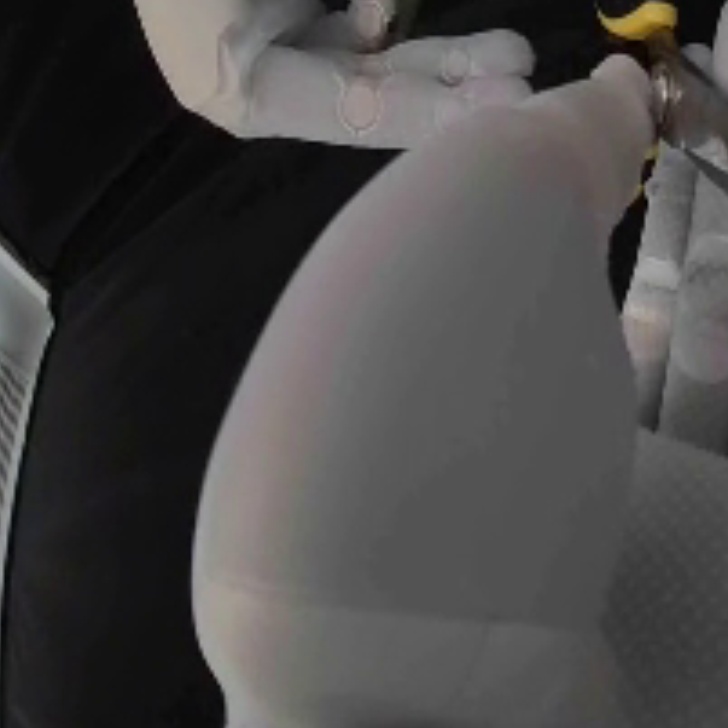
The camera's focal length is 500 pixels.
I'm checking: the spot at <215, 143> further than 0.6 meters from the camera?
Yes.
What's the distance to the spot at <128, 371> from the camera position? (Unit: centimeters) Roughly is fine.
Estimated at 104 centimeters.
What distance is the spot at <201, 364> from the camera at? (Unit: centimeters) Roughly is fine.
87 centimeters.
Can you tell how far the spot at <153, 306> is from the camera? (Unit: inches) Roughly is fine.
Roughly 42 inches from the viewpoint.
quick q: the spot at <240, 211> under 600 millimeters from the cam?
No.
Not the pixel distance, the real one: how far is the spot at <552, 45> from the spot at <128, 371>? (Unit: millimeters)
They're about 960 millimeters apart.
